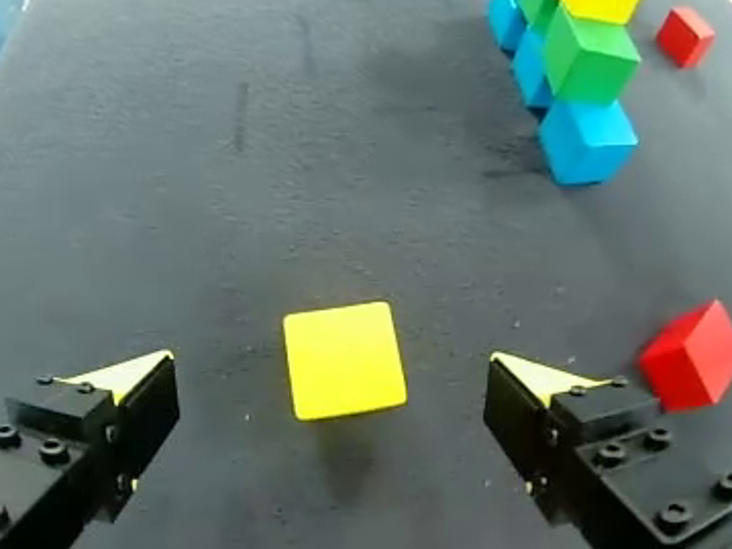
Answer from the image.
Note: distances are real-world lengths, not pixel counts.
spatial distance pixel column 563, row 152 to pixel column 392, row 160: 7 cm
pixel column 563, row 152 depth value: 16 cm
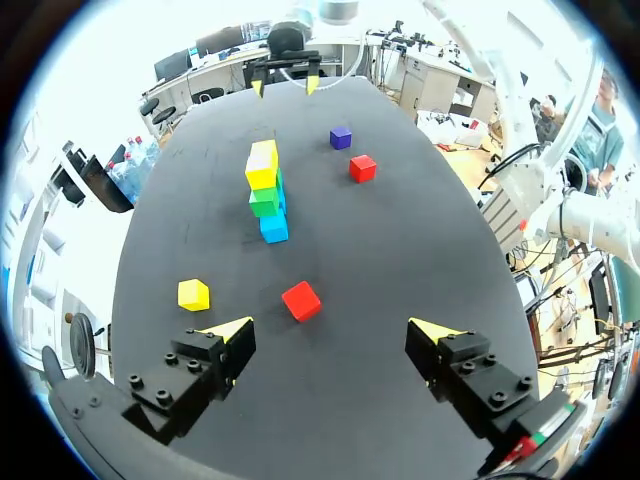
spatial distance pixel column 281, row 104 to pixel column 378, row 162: 36 cm
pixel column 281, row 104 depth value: 48 cm
